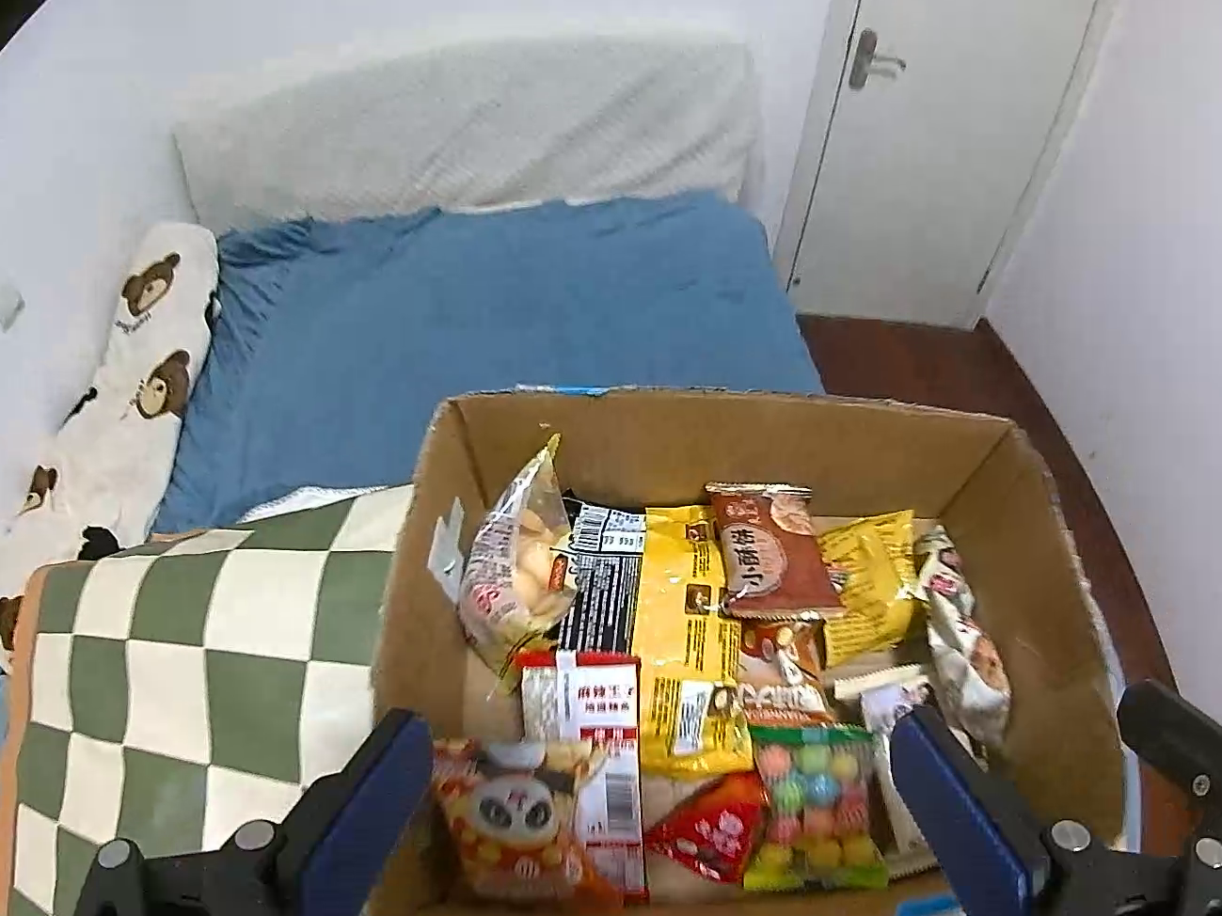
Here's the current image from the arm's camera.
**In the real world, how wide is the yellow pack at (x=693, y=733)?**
0.055 m

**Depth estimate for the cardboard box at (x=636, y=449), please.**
0.310 m

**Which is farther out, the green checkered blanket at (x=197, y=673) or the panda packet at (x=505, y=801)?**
the green checkered blanket

